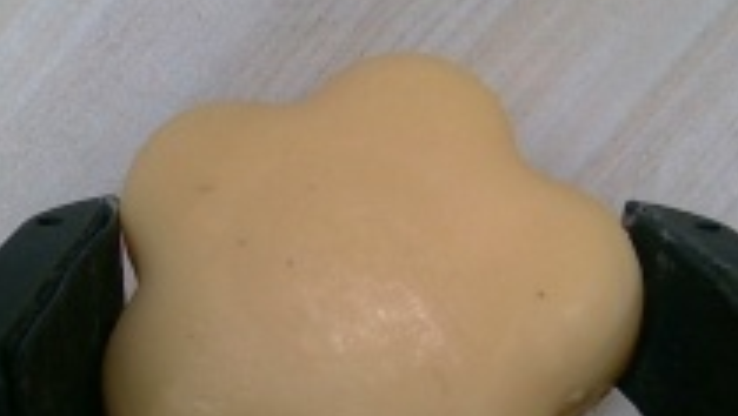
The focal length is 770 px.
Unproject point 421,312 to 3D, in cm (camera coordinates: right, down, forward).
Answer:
(0.5, 1.1, 8.0)

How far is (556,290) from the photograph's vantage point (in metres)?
0.08

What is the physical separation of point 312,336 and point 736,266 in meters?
0.04

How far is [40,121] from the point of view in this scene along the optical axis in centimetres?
12.9

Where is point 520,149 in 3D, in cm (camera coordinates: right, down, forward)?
(2.5, -0.9, 13.0)

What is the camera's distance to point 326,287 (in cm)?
8.0

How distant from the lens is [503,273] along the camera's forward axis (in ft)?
0.27

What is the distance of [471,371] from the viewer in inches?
3.08

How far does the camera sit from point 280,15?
0.13 metres

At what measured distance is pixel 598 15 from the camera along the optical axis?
0.439 ft

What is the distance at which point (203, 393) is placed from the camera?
0.252 ft

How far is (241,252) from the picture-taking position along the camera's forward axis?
82 mm

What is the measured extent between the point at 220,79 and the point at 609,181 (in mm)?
67

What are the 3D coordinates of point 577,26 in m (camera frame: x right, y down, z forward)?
(0.035, -0.030, 0.134)

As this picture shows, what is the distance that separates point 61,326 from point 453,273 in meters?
0.04

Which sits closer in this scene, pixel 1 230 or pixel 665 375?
pixel 665 375

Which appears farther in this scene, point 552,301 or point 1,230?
point 1,230

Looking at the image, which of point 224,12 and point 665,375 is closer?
point 665,375

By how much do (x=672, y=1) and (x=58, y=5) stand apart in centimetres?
10.5

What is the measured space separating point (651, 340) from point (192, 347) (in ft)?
0.18

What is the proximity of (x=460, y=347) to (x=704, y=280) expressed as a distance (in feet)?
0.09
